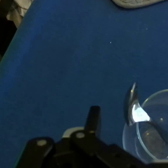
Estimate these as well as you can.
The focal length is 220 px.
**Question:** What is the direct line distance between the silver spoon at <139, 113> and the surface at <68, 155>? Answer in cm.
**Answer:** It comes to 6.9 cm.

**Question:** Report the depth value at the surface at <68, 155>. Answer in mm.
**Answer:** That's 114 mm.

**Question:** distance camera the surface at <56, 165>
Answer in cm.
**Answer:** It's 11.4 cm away.

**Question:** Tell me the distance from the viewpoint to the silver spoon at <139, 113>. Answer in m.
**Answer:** It's 0.160 m away.

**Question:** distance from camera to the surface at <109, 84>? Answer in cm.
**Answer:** Close to 30.5 cm.

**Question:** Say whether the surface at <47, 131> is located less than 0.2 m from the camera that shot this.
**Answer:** no

